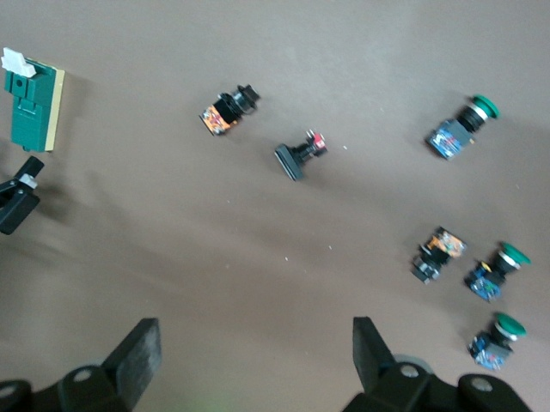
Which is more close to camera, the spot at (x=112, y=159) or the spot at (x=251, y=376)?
spot at (x=112, y=159)
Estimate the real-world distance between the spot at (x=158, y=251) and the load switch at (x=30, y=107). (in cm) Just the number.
26.7
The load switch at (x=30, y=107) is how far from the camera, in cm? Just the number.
45.3
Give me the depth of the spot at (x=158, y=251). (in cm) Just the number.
52.4
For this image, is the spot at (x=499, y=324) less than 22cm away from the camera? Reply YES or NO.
NO
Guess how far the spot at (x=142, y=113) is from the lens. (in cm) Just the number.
46.8
